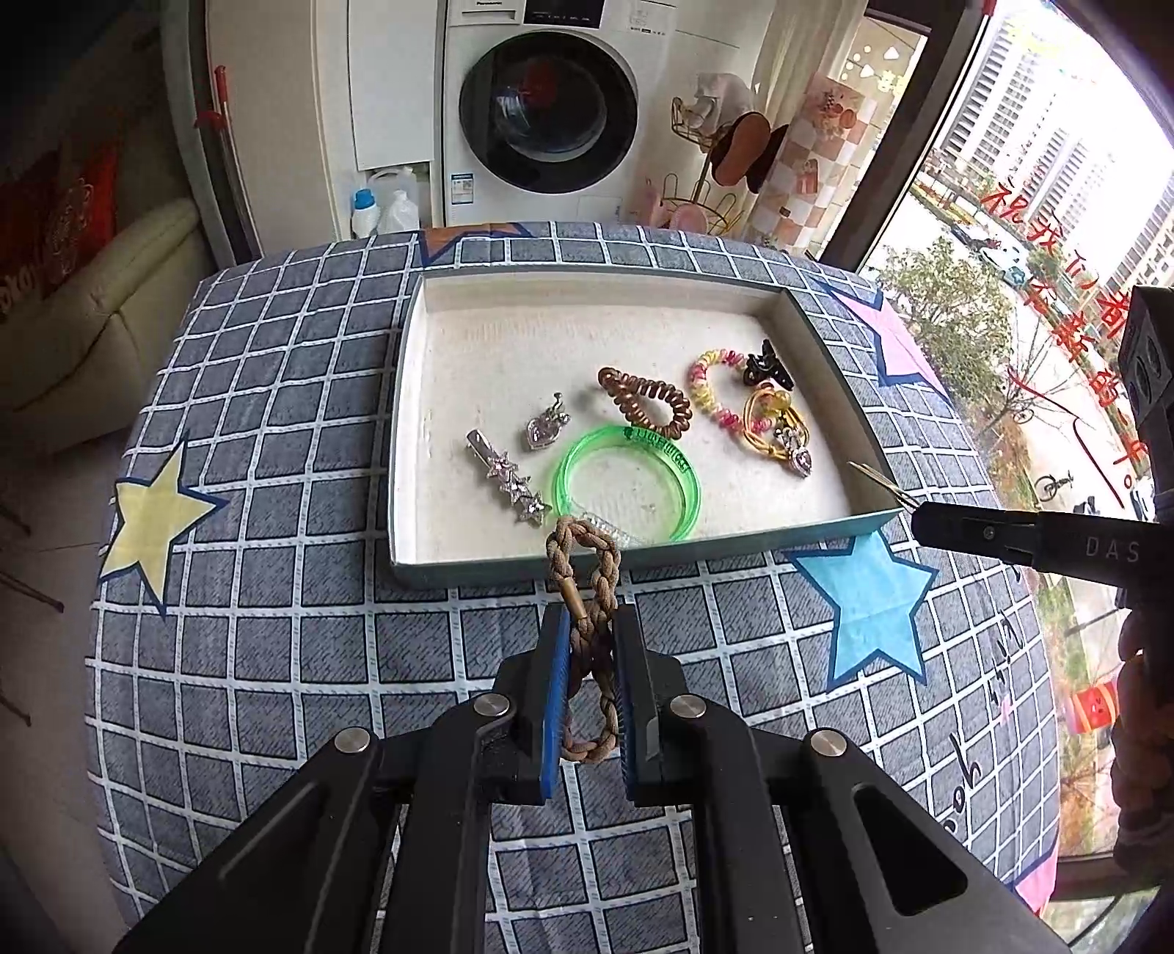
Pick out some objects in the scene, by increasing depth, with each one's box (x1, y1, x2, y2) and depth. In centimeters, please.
1. silver star hair clip: [467, 429, 551, 525]; 23.2 cm
2. brown spiral hair tie: [598, 367, 692, 440]; 25.2 cm
3. green plastic bracelet: [553, 426, 701, 542]; 25.3 cm
4. silver heart pendant: [525, 392, 571, 451]; 25.3 cm
5. silver heart pendant: [787, 448, 812, 478]; 26.8 cm
6. pink yellow beaded bracelet: [688, 349, 772, 437]; 28.4 cm
7. black butterfly hair clip: [743, 339, 795, 390]; 28.4 cm
8. shallow white box: [388, 267, 897, 587]; 28.5 cm
9. white plastic bottle: [351, 189, 380, 238]; 95.6 cm
10. white plastic bottle: [378, 189, 420, 234]; 99.7 cm

